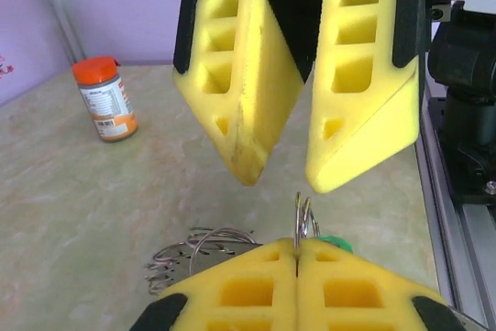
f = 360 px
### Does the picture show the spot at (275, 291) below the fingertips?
Yes.

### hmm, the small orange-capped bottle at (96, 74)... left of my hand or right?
That's left.

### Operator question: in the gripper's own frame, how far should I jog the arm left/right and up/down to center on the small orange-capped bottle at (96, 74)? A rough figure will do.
Shift 26 cm to the left and 10 cm down.

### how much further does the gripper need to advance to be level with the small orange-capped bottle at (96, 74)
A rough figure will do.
That'd be 35 cm.

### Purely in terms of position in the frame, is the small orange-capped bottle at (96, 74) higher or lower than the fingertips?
The small orange-capped bottle at (96, 74) is higher in the frame.

